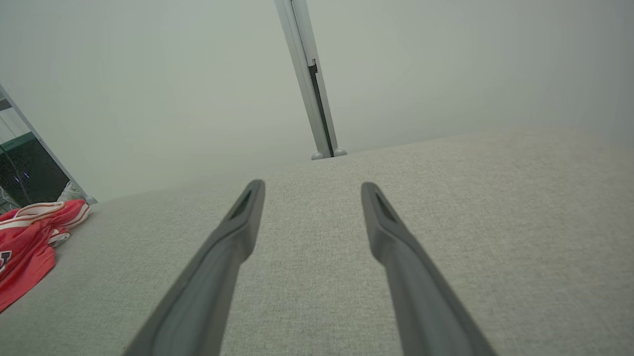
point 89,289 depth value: 29 cm
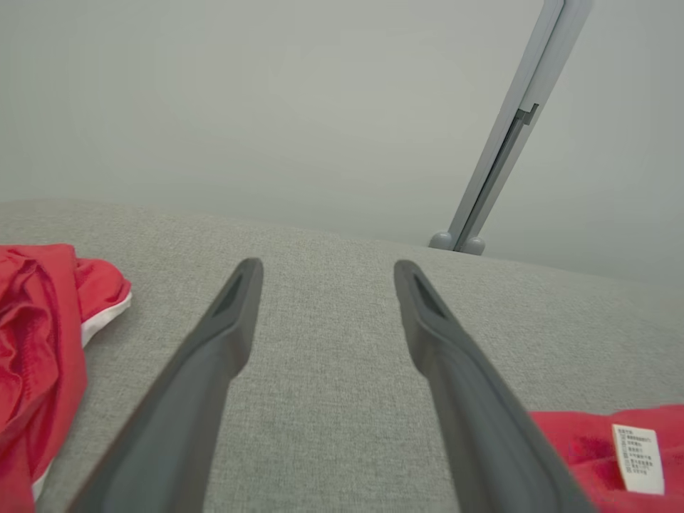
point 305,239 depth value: 37 cm
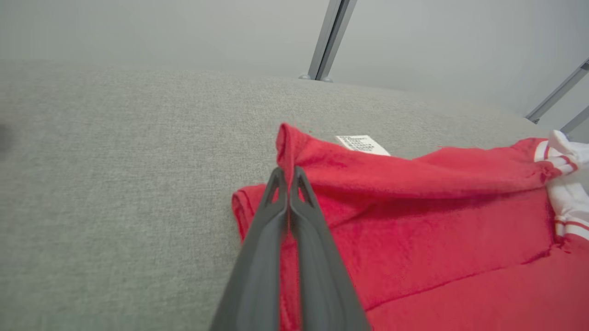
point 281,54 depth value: 58 cm
